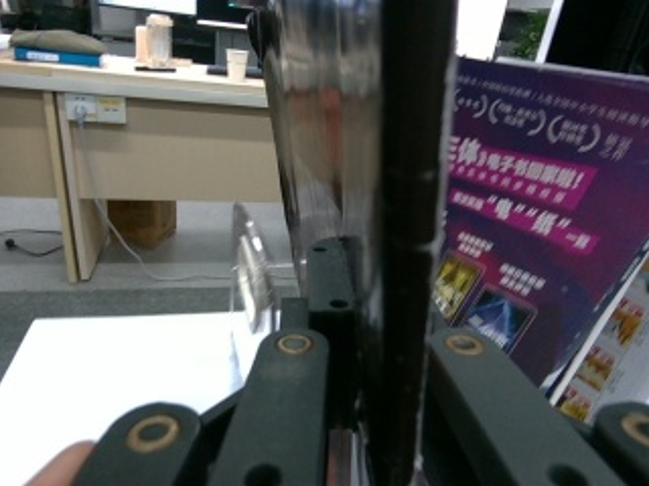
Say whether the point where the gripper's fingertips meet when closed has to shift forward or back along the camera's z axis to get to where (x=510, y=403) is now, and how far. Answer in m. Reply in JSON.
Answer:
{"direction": "back", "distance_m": 0.054}

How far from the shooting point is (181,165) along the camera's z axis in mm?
1490

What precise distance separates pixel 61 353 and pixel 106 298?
4.244 ft

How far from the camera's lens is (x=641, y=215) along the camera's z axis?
202mm

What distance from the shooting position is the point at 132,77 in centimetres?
133.2

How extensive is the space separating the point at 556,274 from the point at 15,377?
384 mm

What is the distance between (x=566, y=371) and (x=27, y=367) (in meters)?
0.381

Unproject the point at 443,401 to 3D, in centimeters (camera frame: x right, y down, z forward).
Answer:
(1.8, 2.4, 6.6)

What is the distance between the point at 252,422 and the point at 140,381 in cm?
33.2

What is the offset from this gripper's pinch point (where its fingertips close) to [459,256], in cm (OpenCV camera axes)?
(8.5, 0.1, 19.0)

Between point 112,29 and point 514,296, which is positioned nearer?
point 514,296

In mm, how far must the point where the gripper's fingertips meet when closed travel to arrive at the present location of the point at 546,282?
168

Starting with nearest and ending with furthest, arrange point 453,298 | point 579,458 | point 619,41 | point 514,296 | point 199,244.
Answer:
point 579,458
point 514,296
point 453,298
point 619,41
point 199,244

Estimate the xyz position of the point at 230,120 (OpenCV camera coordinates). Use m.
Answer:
(-0.315, -0.409, 1.460)

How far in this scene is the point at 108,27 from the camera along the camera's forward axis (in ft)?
13.660

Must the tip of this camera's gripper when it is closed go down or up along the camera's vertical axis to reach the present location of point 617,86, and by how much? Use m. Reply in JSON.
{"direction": "up", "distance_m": 0.084}

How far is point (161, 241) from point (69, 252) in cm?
44.6

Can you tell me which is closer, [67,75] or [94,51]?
[67,75]

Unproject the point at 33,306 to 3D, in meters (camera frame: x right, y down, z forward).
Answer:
(-0.970, 0.213, 1.434)

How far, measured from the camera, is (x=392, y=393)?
6.0cm

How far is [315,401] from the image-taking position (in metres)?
0.060

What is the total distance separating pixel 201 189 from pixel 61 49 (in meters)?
0.608

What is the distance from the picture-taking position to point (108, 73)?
1.313m

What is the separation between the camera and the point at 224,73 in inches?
62.42

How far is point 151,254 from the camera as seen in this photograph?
1.853m

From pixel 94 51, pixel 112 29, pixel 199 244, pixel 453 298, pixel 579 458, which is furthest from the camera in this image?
pixel 112 29

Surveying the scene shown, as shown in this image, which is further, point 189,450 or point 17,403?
point 17,403
